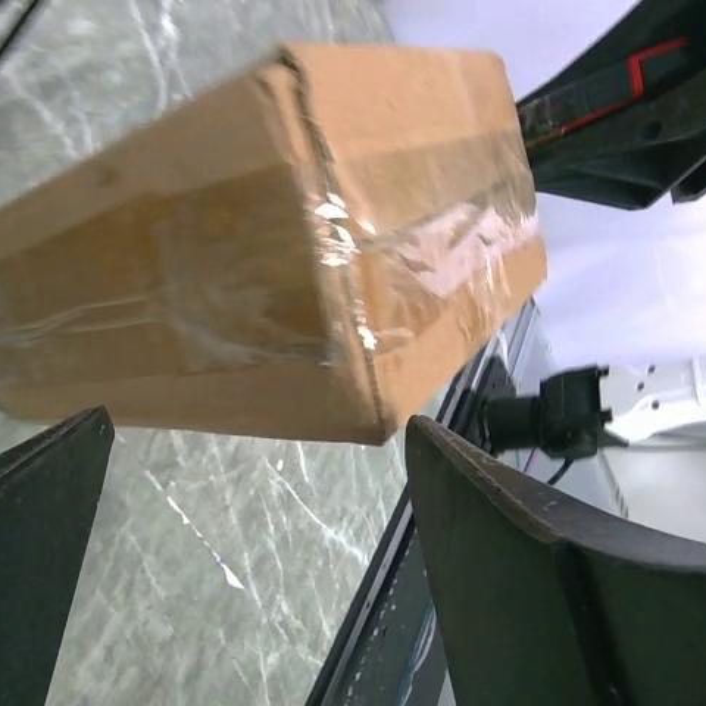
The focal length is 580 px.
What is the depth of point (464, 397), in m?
0.660
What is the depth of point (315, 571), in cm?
43.6
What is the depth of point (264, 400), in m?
0.160
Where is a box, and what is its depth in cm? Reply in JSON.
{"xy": [281, 264], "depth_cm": 13.8}
